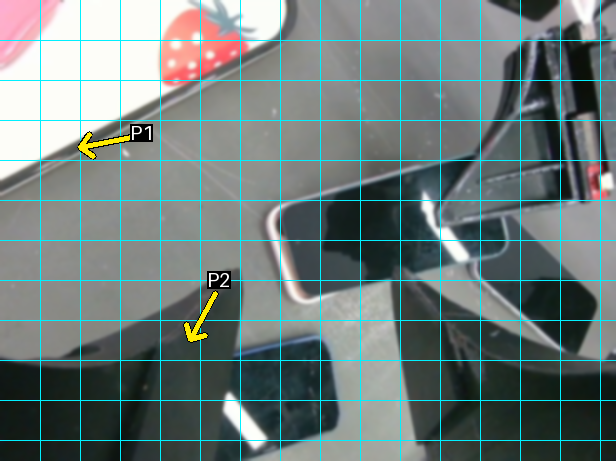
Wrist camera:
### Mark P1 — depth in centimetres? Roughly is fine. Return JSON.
{"result_cm": 25}

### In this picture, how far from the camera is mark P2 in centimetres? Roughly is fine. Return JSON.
{"result_cm": 9}

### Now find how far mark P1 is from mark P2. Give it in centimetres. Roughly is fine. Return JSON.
{"result_cm": 21}

